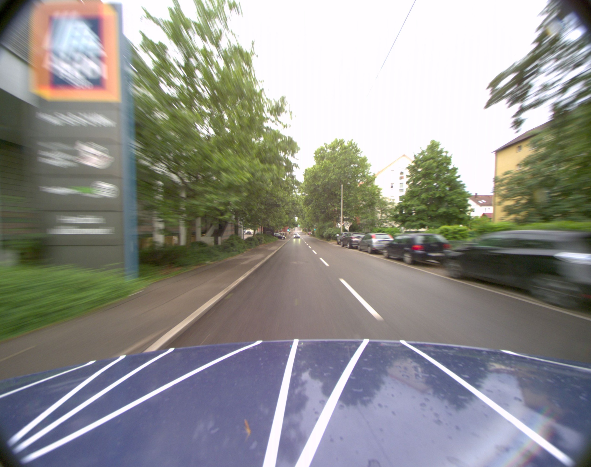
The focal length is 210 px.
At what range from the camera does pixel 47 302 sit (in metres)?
3.58

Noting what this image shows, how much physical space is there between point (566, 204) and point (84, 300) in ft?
81.8

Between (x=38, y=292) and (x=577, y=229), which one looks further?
(x=577, y=229)

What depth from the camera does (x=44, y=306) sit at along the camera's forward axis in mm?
3530

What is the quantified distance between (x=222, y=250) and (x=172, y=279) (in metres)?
6.33

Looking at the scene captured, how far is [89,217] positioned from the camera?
5.47m

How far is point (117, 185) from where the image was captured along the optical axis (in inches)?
213

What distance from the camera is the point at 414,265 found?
366 inches

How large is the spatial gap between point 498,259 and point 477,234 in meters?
11.5

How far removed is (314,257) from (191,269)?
7870 millimetres

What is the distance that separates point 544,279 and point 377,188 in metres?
33.9

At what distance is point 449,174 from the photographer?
24841 mm

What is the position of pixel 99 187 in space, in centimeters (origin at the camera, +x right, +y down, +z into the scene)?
(-516, -126, 543)

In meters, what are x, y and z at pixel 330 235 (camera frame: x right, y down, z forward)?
(5.62, -0.04, 33.98)

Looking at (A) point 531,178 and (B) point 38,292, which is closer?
(B) point 38,292

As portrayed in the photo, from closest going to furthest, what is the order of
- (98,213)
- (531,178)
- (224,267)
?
1. (98,213)
2. (224,267)
3. (531,178)

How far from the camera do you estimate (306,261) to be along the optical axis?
12.1 m

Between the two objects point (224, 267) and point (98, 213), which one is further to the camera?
point (224, 267)

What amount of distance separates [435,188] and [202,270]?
93.7 ft

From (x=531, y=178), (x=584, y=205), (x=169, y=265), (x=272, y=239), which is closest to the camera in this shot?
(x=169, y=265)

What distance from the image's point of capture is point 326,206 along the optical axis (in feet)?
129

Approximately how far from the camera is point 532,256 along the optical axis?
14.5 ft

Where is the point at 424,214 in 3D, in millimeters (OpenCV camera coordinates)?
(16481, -2815, 26772)
